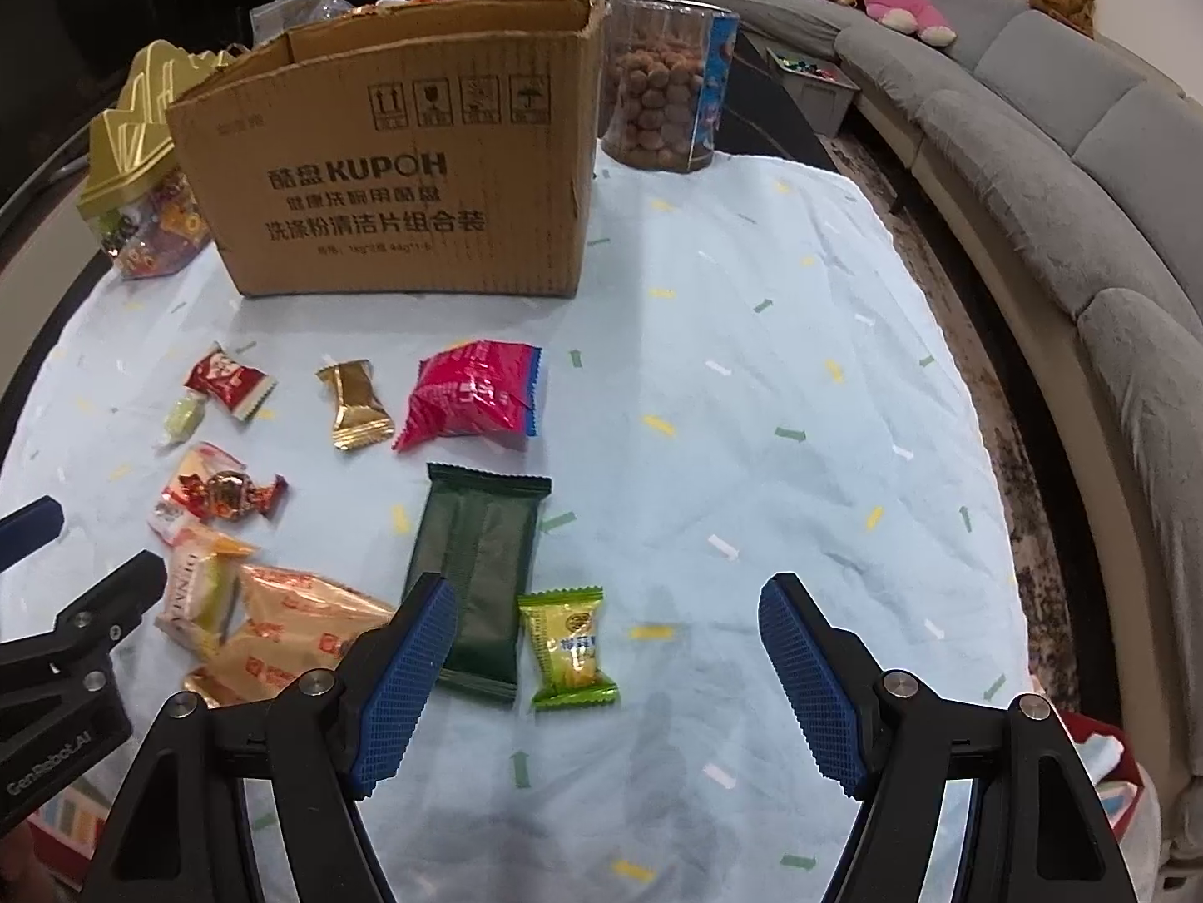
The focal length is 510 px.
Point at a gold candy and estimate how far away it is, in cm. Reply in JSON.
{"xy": [362, 424], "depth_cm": 22.2}
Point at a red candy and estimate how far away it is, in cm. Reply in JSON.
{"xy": [477, 386], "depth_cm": 20.6}
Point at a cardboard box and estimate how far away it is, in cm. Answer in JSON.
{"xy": [413, 146], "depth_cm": 19.6}
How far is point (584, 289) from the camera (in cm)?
28.9
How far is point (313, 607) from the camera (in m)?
0.159
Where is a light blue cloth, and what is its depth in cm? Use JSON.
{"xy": [695, 781], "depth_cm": 15.6}
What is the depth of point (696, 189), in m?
0.360
